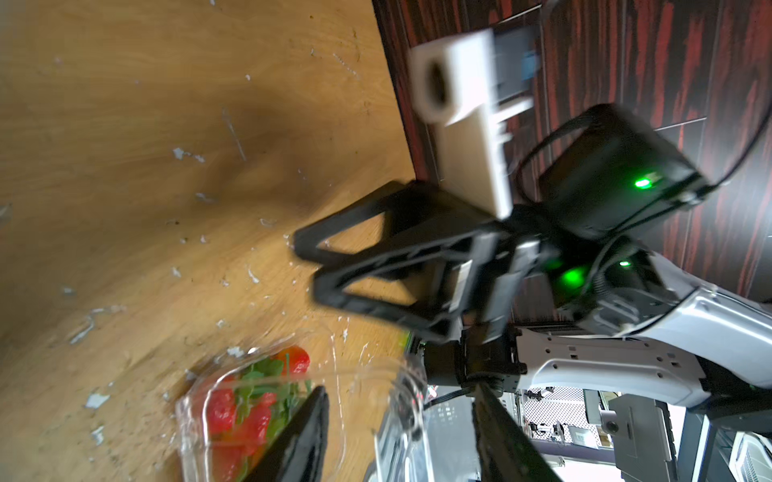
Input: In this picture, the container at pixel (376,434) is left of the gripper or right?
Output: It's left for the container at pixel (376,434).
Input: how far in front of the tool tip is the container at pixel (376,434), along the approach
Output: Looks like 4.9 inches.
